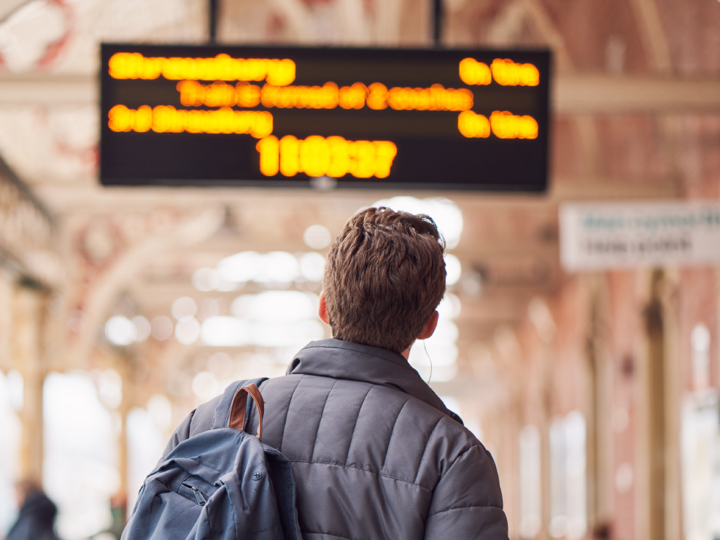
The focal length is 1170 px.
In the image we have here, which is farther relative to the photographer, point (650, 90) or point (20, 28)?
point (20, 28)

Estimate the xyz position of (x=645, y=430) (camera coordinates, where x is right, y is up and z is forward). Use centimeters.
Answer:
(291, -164, 1212)

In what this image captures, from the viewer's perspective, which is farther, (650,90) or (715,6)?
(715,6)

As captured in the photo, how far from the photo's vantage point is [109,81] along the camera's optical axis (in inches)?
203

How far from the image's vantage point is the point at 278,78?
5204 millimetres

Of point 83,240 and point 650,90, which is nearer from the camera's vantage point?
point 650,90

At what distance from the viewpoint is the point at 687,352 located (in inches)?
426

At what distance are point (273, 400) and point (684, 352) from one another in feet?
31.6

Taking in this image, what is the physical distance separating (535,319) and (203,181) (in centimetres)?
1757

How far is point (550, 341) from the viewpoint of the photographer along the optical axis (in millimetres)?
20626

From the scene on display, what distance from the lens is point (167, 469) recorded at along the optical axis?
70.9 inches

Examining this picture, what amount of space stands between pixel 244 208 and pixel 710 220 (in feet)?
27.5

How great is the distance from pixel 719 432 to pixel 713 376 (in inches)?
166

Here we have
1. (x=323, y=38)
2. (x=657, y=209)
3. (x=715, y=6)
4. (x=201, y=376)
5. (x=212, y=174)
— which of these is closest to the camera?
(x=212, y=174)

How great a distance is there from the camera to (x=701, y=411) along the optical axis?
20.2ft

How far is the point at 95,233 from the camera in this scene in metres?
16.8

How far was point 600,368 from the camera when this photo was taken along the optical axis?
51.7ft

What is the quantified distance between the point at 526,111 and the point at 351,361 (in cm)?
361

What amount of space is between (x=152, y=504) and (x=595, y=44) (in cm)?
1264

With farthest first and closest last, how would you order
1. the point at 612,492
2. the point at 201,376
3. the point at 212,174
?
1. the point at 201,376
2. the point at 612,492
3. the point at 212,174

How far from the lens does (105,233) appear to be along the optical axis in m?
15.7

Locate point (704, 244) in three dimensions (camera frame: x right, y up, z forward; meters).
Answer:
(2.01, 0.15, 6.95)

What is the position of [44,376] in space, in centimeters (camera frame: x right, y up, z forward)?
(-324, -110, 1190)
